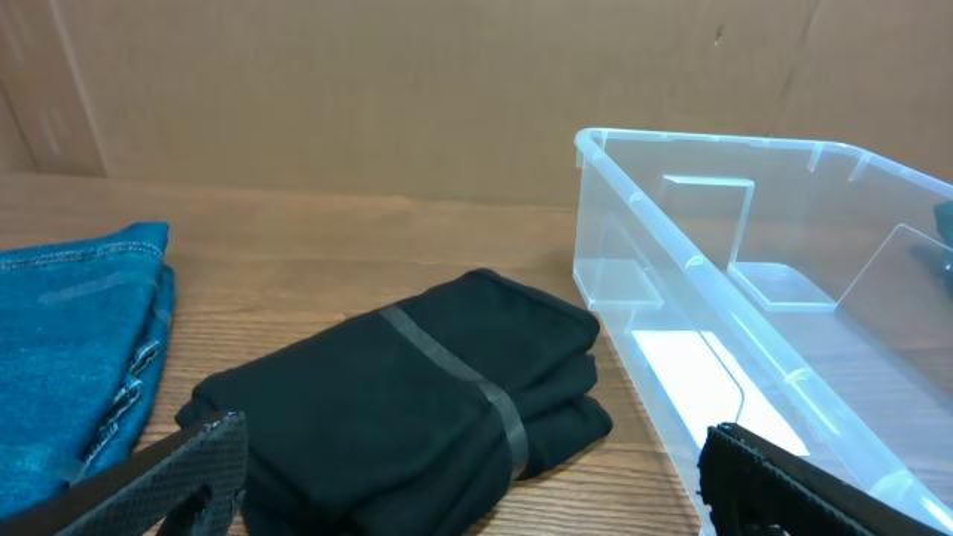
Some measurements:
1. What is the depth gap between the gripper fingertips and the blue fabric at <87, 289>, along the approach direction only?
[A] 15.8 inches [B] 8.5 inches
B
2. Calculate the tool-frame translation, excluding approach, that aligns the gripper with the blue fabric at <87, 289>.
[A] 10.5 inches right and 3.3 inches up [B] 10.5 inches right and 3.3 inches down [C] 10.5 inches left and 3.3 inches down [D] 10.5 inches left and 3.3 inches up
C
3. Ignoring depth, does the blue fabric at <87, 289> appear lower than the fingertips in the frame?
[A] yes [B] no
B
